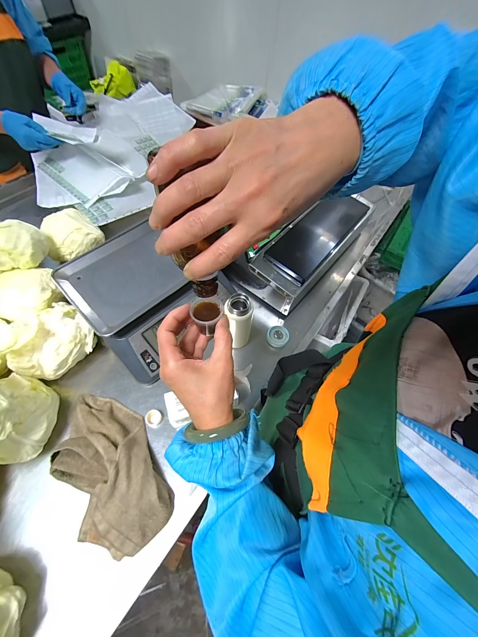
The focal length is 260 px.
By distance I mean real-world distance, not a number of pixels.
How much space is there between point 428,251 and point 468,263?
0.291 ft

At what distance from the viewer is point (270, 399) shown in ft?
1.384

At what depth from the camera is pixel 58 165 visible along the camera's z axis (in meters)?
0.851

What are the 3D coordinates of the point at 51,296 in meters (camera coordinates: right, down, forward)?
(-0.451, -0.054, 0.620)

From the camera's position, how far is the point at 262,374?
0.611 metres

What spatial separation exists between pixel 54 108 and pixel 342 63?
91.15 inches

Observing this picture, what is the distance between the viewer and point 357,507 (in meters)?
0.177

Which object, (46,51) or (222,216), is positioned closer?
(222,216)

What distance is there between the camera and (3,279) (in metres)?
0.605

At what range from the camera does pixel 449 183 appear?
9.28 inches

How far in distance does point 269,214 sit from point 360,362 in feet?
0.589

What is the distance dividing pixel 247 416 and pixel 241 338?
360mm

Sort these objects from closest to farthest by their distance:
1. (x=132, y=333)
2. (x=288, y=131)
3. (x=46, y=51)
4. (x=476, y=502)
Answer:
(x=476, y=502), (x=288, y=131), (x=132, y=333), (x=46, y=51)

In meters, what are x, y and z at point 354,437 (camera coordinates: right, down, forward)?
(0.091, 0.094, 0.203)

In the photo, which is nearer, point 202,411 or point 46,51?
point 202,411

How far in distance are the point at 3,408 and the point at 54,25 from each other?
2.716m

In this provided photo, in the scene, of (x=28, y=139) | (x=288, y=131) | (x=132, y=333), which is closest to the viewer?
(x=288, y=131)

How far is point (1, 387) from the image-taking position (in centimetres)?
42.1

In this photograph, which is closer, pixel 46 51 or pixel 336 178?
pixel 336 178

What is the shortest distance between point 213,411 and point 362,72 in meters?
0.297

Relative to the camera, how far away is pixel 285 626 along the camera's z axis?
21.2cm

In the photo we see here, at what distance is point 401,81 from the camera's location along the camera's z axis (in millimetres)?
178

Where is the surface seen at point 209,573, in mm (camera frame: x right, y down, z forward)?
(-29, 253, 256)
